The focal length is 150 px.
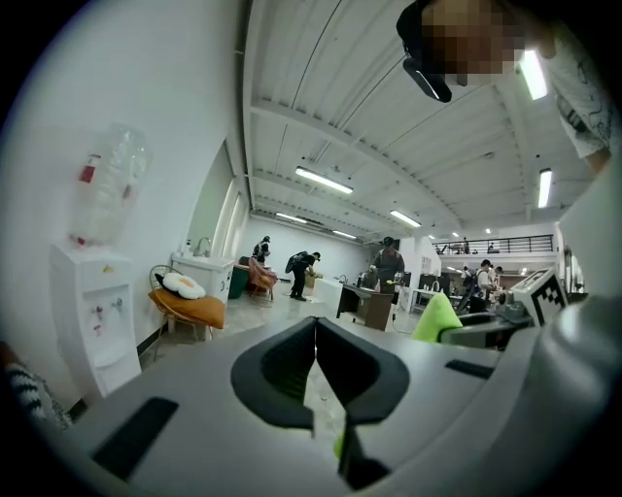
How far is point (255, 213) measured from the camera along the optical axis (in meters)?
4.43

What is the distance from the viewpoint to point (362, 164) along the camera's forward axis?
2.38 meters

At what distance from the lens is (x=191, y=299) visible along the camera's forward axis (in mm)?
796

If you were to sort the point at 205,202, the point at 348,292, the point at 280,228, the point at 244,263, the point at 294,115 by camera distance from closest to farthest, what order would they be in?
the point at 294,115 < the point at 205,202 < the point at 348,292 < the point at 244,263 < the point at 280,228

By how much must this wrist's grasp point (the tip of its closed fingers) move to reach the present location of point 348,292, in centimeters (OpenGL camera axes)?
(60.7, -78.3, -253.4)

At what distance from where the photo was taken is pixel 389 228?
4.80m

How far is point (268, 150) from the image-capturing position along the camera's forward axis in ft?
7.95

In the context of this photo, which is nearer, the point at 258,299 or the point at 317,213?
the point at 258,299

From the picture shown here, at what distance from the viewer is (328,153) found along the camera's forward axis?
2.30 metres

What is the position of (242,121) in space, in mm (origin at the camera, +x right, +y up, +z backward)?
(-1150, 1996, -1739)

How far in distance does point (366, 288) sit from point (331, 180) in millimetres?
2076

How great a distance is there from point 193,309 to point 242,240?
399.3cm

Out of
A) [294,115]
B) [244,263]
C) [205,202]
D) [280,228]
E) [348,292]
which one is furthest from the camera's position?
[280,228]

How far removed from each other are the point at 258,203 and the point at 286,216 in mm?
1005

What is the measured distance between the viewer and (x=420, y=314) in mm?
3876

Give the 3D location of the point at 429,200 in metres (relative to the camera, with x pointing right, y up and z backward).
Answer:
(2.410, 1.017, -2.581)

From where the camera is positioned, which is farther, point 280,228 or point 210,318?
point 280,228

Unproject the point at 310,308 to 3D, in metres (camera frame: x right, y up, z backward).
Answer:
(-0.115, -1.390, -3.234)

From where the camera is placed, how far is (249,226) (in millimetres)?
4411

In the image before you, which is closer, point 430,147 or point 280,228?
point 430,147

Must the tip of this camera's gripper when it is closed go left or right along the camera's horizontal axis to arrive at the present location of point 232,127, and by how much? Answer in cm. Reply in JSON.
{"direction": "left", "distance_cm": 115.2}

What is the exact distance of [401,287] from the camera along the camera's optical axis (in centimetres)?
454.9

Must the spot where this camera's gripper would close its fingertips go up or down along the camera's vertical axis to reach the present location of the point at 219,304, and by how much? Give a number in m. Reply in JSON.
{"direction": "down", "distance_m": 0.384}

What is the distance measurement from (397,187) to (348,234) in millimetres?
2499

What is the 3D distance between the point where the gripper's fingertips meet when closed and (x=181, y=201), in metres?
1.63

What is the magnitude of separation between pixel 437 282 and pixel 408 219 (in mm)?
2256

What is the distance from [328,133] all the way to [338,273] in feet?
14.18
